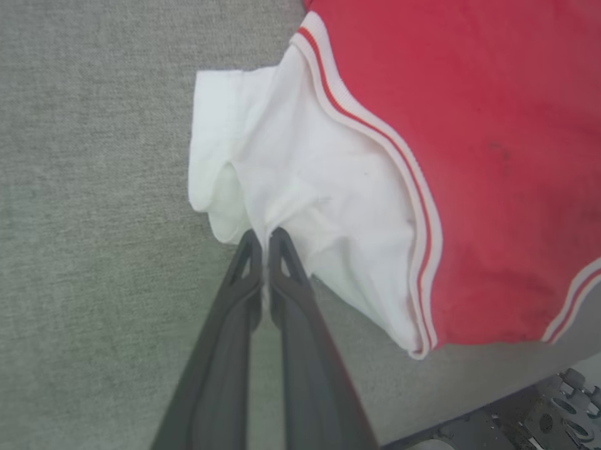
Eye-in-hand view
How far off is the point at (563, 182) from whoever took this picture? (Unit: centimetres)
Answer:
About 17.4 cm.
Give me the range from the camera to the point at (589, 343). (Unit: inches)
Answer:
Close to 8.1 in.
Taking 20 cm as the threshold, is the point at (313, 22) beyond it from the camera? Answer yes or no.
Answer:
no
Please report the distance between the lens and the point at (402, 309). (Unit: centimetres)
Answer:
Somewhere near 14.1 cm.
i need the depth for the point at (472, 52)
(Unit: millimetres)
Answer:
The camera is 162 mm from the point at (472, 52).
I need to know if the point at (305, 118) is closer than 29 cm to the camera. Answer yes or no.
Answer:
yes
